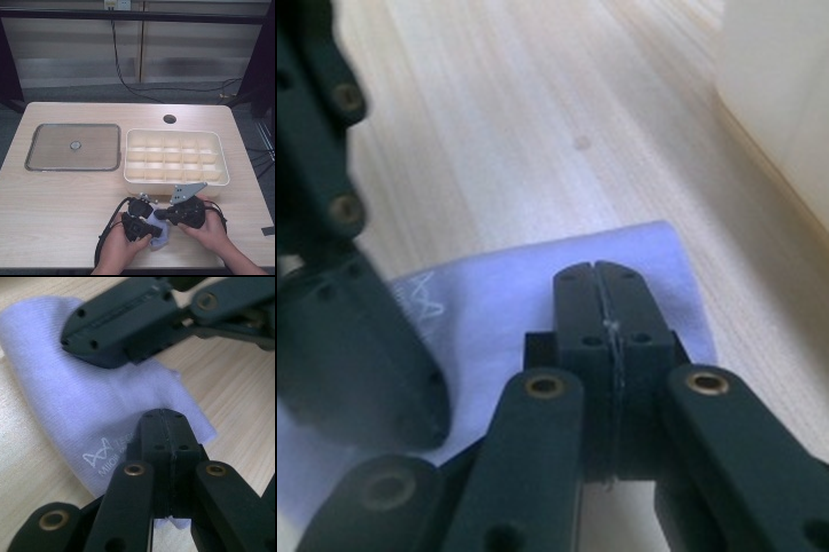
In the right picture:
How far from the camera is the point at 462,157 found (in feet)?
0.548

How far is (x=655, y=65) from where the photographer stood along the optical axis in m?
0.181

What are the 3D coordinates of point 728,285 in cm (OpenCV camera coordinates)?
(4.7, 0.3, 13.5)

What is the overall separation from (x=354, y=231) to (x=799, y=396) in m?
0.106

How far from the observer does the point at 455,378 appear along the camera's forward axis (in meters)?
0.116

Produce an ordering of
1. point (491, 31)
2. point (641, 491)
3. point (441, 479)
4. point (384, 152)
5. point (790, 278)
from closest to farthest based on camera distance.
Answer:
point (441, 479), point (641, 491), point (790, 278), point (384, 152), point (491, 31)

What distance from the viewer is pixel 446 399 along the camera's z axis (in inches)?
3.95

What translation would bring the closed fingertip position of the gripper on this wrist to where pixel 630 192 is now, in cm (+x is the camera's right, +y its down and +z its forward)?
(1.5, -3.2, 4.1)

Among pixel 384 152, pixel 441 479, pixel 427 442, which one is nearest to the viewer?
pixel 441 479

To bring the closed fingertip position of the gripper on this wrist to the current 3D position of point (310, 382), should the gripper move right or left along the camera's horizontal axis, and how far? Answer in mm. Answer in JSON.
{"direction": "left", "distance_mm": 47}

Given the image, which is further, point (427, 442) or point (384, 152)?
point (384, 152)

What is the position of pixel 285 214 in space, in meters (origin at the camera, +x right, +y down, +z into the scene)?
(-0.046, -0.011, 0.086)

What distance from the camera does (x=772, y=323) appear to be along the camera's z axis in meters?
0.129

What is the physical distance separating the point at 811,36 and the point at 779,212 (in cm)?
4.8

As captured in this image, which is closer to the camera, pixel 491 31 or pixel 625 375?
pixel 625 375

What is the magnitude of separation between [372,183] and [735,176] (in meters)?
0.116

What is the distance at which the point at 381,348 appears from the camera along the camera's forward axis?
85 millimetres

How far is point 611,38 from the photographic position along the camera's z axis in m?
0.191

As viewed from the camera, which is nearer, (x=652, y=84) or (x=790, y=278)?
(x=790, y=278)

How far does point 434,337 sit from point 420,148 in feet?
0.256

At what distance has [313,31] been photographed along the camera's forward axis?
83mm

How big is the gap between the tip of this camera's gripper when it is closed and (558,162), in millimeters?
66

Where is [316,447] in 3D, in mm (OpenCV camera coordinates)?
(-55, 40, 116)

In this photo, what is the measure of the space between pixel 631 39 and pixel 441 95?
75 mm

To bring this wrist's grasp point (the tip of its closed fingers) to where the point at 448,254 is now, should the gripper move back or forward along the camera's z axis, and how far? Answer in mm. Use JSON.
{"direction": "forward", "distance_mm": 36}

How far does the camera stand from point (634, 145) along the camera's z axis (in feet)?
0.533

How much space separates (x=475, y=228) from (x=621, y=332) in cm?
8.6
